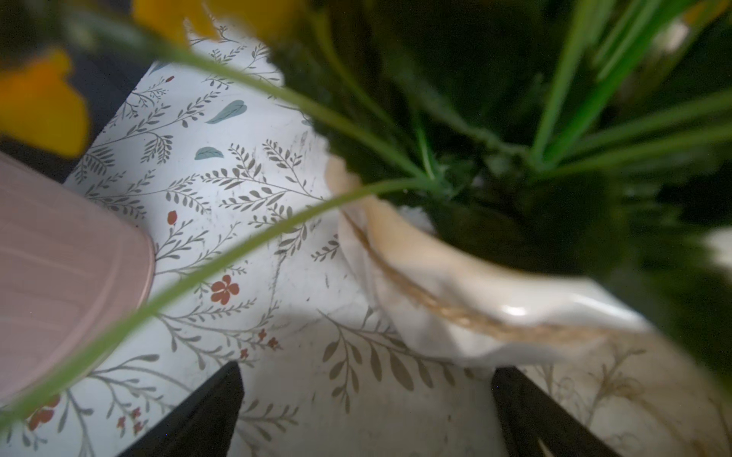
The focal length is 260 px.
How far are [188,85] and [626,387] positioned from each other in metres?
0.324

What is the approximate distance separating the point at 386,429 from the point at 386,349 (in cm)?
2.6

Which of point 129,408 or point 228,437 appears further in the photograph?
point 129,408

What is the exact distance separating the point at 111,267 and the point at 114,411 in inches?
2.32

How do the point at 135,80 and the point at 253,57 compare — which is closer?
the point at 253,57

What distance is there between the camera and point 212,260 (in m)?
0.136

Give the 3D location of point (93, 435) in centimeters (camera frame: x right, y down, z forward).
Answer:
(-11.5, 8.2, 10.8)

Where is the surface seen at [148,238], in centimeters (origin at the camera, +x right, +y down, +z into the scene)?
(-12.6, 0.5, 14.9)

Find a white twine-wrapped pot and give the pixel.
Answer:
(455, 301)

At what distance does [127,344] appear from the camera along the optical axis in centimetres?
12.5

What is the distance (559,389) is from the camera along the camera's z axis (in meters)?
0.094

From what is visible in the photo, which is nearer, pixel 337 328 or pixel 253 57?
pixel 337 328

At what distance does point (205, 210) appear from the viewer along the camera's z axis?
0.155 metres

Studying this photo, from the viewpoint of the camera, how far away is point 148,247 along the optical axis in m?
0.144

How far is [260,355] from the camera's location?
0.373 ft

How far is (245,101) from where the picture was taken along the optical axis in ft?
0.654

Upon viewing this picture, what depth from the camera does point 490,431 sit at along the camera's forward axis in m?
0.092

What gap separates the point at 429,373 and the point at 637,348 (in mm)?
78
